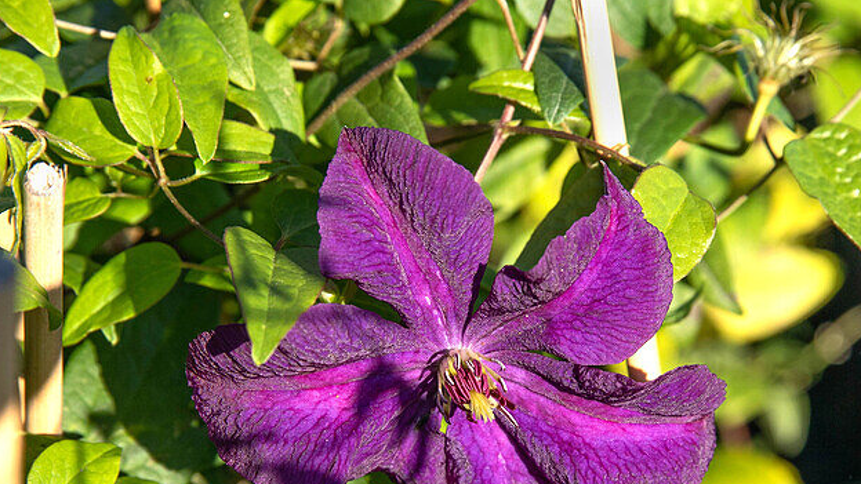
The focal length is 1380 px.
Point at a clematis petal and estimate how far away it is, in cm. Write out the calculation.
Location: (319, 407)
Opposite edges: (192, 389), (438, 435)
Size in the image = √((438 - 192)² + (435 - 389)²) = 250 px
True size ≈ 5.3 cm
Depth = focal length · true size / size in the image = 1380 · 5.3 / 250 = 29.3 cm
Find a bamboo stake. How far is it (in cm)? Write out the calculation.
Location: (51, 284)
Opposite edges: (40, 163), (43, 433)
Size in the image = √((43 - 40)² + (433 - 163)²) = 270 px
True size ≈ 5.7 cm
Depth = focal length · true size / size in the image = 1380 · 5.7 / 270 = 29.1 cm
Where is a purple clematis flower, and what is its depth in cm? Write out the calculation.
Location: (464, 364)
Opposite edges: (199, 337), (718, 401)
Size in the image = √((718 - 199)² + (401 - 337)²) = 523 px
True size ≈ 11.2 cm
Depth = focal length · true size / size in the image = 1380 · 11.2 / 523 = 29.6 cm
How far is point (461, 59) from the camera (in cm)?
38.3
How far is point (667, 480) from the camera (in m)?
0.30
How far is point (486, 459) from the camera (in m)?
0.30
